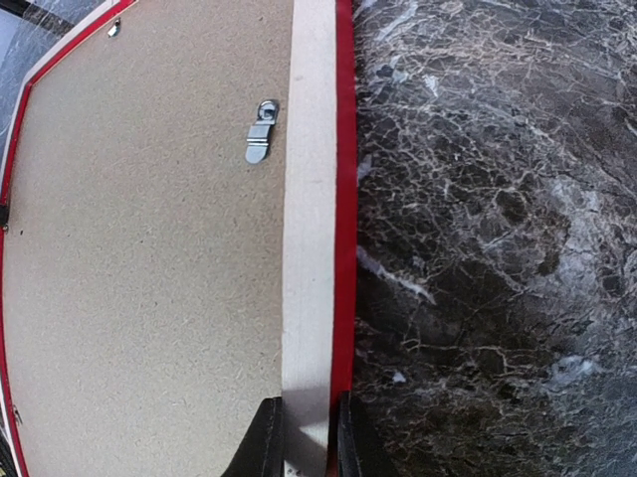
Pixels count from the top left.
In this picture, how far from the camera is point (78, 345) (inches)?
approx. 5.9 in
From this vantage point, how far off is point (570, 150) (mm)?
approx. 81 mm
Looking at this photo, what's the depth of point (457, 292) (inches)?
approx. 3.7 in
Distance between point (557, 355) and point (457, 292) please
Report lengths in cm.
approx. 3.8 cm
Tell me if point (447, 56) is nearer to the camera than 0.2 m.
yes
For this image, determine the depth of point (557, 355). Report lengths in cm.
approx. 7.8 cm
